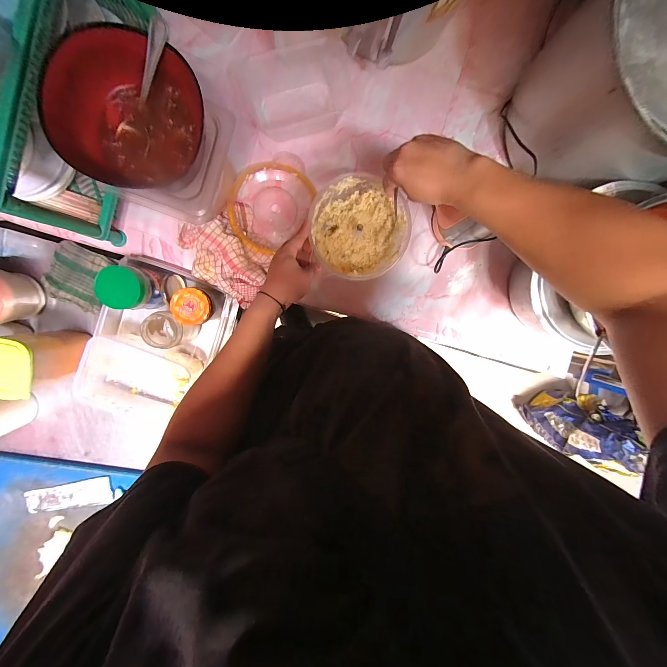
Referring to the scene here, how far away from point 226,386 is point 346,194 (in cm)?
40.4

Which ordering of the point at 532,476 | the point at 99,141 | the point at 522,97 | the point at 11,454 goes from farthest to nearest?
1. the point at 11,454
2. the point at 522,97
3. the point at 99,141
4. the point at 532,476

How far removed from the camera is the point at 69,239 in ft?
1.856

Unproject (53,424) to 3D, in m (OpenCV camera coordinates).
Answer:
(-0.621, 0.201, 0.643)

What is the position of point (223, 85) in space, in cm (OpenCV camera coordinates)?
(-20.3, -45.7, 53.6)

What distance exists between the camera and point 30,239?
0.579 meters

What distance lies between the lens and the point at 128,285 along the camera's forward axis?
1.581 ft

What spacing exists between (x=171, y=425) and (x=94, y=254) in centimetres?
45.6

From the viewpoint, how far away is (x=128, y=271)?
0.484 m

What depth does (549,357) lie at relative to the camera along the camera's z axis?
641 millimetres

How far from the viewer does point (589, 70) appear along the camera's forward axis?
1.296ft

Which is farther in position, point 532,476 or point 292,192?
point 292,192

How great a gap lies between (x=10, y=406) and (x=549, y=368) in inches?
44.29

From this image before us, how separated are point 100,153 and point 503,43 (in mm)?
741

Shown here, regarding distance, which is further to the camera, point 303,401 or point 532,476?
point 303,401

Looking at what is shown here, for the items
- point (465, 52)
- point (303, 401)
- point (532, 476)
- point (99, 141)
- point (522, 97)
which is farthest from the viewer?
point (465, 52)

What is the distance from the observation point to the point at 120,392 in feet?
2.029

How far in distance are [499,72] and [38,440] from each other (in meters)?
1.235

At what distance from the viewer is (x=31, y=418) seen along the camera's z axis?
2.076 feet

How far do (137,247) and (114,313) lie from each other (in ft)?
0.477

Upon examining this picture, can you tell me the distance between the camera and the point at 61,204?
0.518 m

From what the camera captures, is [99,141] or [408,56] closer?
[99,141]

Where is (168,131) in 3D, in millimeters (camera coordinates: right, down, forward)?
(-230, -282, 405)
